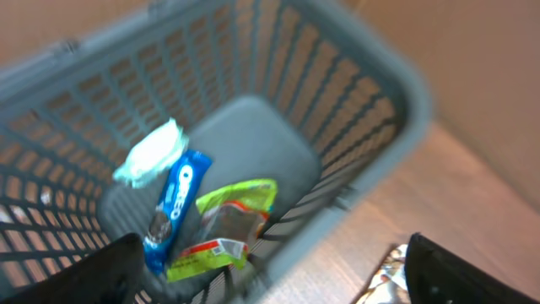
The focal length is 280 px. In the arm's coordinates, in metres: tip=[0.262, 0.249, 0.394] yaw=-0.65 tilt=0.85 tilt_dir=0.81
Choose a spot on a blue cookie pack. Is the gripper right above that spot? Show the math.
Blue cookie pack: pixel (191, 165)
Spot straight below the gripper: (242, 260)
Error right in the image: about -0.089 m
Error up in the image: about 0.148 m
Image right, in the arm's axes = (cos(yaw), sin(yaw)) = (cos(-0.65), sin(-0.65)) = (0.796, -0.605)
Image up, in the arm's axes = (-sin(yaw), cos(yaw)) = (0.605, 0.796)
Move = error right * image right + error up * image up = -0.089 * (0.796, -0.605) + 0.148 * (0.605, 0.796) = (0.019, 0.172) m
Target = tip + move = (0.262, 0.249) + (0.019, 0.172) = (0.281, 0.421) m
Distance to move = sqrt(0.019^2 + 0.172^2) = 0.173 m
Lined up (within 0.02 m)? 0.173 >= 0.02, so no
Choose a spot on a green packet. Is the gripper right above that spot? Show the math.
Green packet: pixel (234, 207)
Spot straight below the gripper: (242, 260)
Error right in the image: about -0.013 m
Error up in the image: about 0.075 m
Image right, in the arm's axes = (cos(yaw), sin(yaw)) = (cos(-0.65), sin(-0.65)) = (0.796, -0.605)
Image up, in the arm's axes = (-sin(yaw), cos(yaw)) = (0.605, 0.796)
Move = error right * image right + error up * image up = -0.013 * (0.796, -0.605) + 0.075 * (0.605, 0.796) = (0.035, 0.068) m
Target = tip + move = (0.262, 0.249) + (0.035, 0.068) = (0.297, 0.317) m
Distance to move = sqrt(0.035^2 + 0.068^2) = 0.076 m
Lined up (within 0.02 m)? 0.076 >= 0.02, so no
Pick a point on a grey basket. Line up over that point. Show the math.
Grey basket: pixel (199, 55)
Spot straight below the gripper: (242, 260)
Error right in the image: about -0.074 m
Error up in the image: about 0.261 m
Image right, in the arm's axes = (cos(yaw), sin(yaw)) = (cos(-0.65), sin(-0.65)) = (0.796, -0.605)
Image up, in the arm's axes = (-sin(yaw), cos(yaw)) = (0.605, 0.796)
Move = error right * image right + error up * image up = -0.074 * (0.796, -0.605) + 0.261 * (0.605, 0.796) = (0.099, 0.253) m
Target = tip + move = (0.262, 0.249) + (0.099, 0.253) = (0.361, 0.502) m
Distance to move = sqrt(0.099^2 + 0.253^2) = 0.272 m
Already lined up (within 0.02 m)? 0.272 >= 0.02, so no
